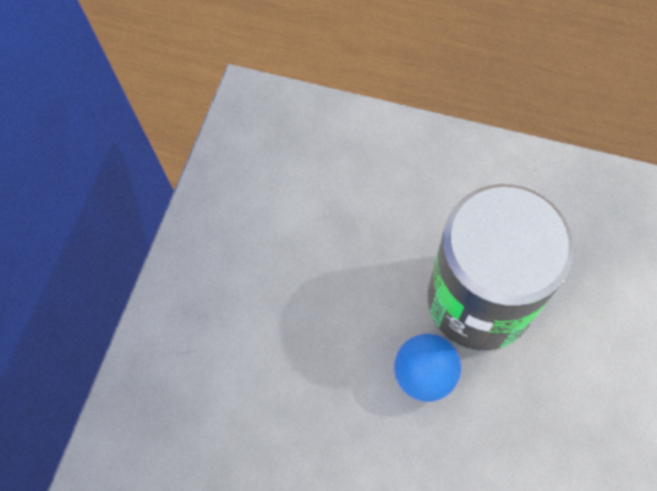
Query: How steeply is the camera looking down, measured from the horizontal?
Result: About 68°
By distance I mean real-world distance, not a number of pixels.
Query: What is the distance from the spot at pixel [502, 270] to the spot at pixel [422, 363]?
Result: About 9 centimetres
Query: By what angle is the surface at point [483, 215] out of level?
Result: About 0°
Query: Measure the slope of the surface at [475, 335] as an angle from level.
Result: About 90°
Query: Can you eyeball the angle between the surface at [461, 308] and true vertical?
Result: About 0°
